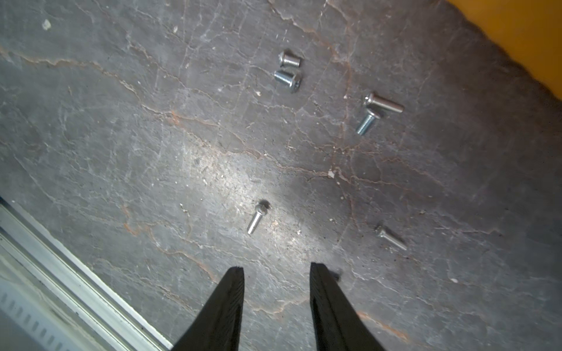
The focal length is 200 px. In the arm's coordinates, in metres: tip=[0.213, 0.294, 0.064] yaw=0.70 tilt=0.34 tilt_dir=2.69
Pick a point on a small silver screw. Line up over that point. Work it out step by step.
Small silver screw: pixel (260, 207)
Spot straight below the gripper: (288, 229)
Offset right in the picture ≈ -0.020 m
Offset up in the picture ≈ 0.018 m
Picture right, in the arm's axes = (cos(yaw), sin(yaw)) = (cos(0.70), sin(0.70)) = (0.765, 0.644)
Picture up, in the arm's axes = (-sin(yaw), cos(yaw)) = (-0.644, 0.765)
Move = offset right · picture right + offset up · picture up = -0.020 · (0.765, 0.644) + 0.018 · (-0.644, 0.765) = (-0.027, 0.001) m
New position = tip + move = (0.213, 0.294) + (-0.027, 0.001) = (0.186, 0.295) m
Length of the move = √((-0.027)² + 0.001²) = 0.027 m
Lined up to begin with (within 0.02 m)? 0.027 ≥ 0.02, so no
